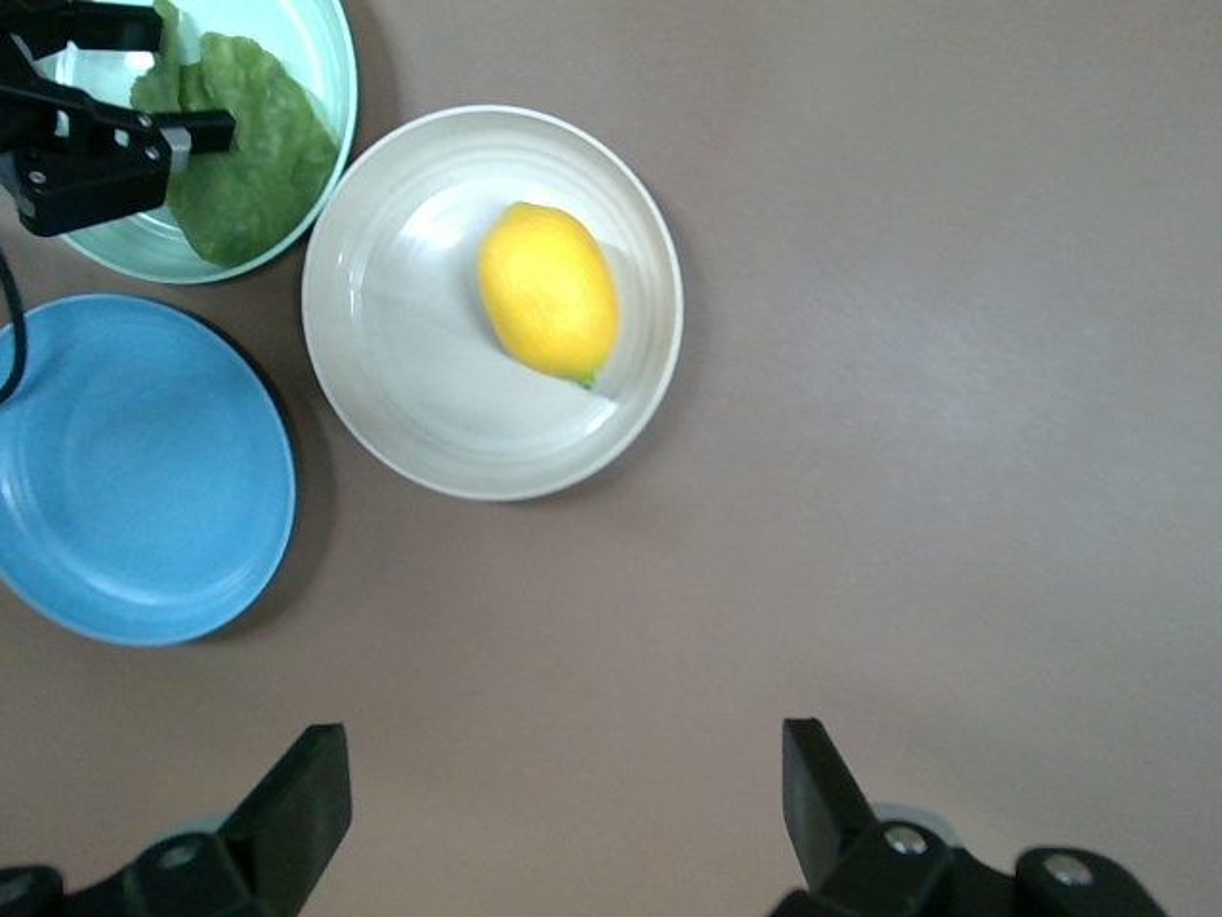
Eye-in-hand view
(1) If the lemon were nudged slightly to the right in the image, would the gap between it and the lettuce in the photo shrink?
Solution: No
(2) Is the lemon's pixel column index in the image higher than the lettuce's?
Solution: Yes
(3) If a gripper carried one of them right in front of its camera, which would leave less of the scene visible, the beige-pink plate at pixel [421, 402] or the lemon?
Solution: The beige-pink plate
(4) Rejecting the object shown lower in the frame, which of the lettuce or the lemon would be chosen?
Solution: The lettuce
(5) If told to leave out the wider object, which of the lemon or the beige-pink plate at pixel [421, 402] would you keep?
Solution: The lemon
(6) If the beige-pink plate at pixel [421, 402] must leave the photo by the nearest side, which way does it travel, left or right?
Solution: Left
